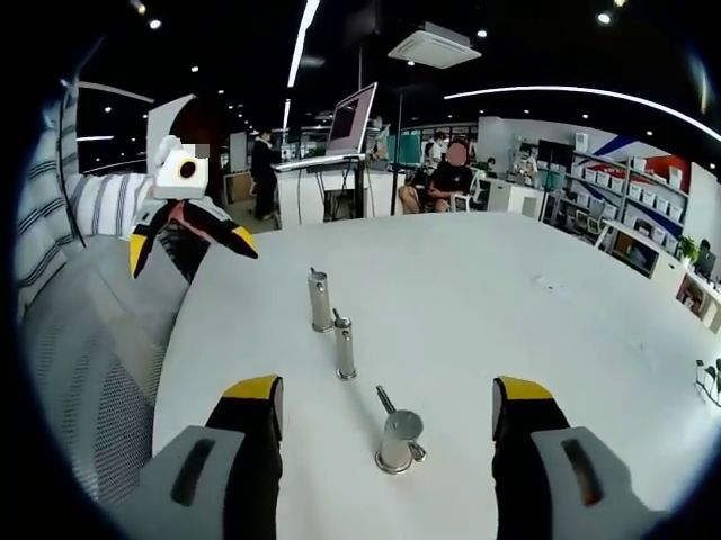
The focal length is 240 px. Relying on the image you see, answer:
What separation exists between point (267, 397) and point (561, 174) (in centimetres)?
519.7

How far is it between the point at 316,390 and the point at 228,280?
264mm

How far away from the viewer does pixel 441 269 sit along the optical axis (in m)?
0.398

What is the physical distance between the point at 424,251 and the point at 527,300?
0.728ft

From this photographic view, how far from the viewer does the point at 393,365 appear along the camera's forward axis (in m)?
0.218

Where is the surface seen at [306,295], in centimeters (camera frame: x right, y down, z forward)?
(-9.4, 2.7, 31.8)

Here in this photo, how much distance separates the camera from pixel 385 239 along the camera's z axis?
1.698ft

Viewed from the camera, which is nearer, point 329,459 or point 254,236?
point 329,459

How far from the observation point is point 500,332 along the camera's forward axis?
10.12 inches

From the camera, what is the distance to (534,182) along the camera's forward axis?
3.552 meters

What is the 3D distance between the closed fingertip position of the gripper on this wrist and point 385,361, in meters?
0.099

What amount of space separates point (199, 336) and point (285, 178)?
6.445 feet

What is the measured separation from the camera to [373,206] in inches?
82.56

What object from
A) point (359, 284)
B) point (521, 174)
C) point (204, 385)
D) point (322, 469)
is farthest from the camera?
point (521, 174)

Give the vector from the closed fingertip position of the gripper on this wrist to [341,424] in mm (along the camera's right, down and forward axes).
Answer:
(-31, 55, 34)

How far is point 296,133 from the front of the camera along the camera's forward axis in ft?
14.429

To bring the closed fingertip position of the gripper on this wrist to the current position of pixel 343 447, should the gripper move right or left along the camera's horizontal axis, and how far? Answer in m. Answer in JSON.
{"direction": "left", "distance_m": 0.028}

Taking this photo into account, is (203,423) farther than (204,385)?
No

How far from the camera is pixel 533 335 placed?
0.812 feet

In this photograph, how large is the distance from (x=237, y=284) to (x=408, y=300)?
266mm

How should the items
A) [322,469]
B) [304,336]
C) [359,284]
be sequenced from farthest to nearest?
1. [359,284]
2. [304,336]
3. [322,469]

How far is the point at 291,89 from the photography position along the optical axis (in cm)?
373.4

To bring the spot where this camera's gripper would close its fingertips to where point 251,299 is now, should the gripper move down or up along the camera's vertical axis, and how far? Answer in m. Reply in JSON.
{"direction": "up", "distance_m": 0.027}

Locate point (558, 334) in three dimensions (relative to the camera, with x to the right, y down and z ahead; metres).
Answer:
(0.244, 0.080, 0.244)

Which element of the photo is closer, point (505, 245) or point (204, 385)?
point (204, 385)

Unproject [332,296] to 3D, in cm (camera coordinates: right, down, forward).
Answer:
(-5.8, 2.8, 31.8)

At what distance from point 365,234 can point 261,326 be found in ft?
1.131
